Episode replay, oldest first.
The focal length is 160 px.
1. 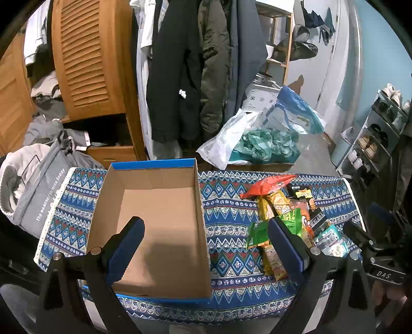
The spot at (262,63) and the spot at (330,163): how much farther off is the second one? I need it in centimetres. Roughly 69.1 centimeters farther from the camera.
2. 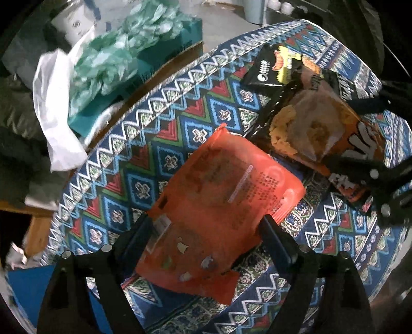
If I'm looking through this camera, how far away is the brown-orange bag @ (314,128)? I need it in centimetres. I'd say 10.1 centimeters.
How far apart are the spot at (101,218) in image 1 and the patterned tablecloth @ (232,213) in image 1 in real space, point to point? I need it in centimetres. approx 31.2 centimeters
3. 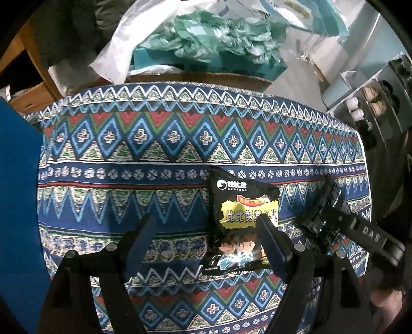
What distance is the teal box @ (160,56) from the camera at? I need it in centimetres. Estimated at 20.9 centimeters.
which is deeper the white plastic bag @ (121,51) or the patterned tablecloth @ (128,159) I think the white plastic bag.
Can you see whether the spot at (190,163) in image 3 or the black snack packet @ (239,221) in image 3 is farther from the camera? That would be the spot at (190,163) in image 3.
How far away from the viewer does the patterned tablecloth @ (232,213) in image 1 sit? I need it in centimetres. It's about 38.4 centimeters away.
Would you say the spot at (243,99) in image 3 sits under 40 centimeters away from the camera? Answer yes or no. yes
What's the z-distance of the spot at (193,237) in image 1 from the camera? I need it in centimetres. Looks like 35.4 centimeters.
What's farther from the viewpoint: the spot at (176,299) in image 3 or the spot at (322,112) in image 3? The spot at (322,112) in image 3 is more distant.
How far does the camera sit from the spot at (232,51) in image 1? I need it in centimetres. Roughly 42.3 centimeters.
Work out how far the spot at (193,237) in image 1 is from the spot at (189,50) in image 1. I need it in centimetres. It comes to 59.2 centimeters.
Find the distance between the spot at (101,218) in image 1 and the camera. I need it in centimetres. That's 27.9 centimeters.
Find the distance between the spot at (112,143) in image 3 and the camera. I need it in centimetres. 14.5 centimeters, roughly.
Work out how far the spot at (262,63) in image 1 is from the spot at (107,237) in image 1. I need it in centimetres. 71.9 centimeters
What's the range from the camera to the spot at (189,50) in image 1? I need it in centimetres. I'd estimate 43.0 centimeters.
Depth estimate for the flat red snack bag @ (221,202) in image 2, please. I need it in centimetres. About 11.0 centimeters.
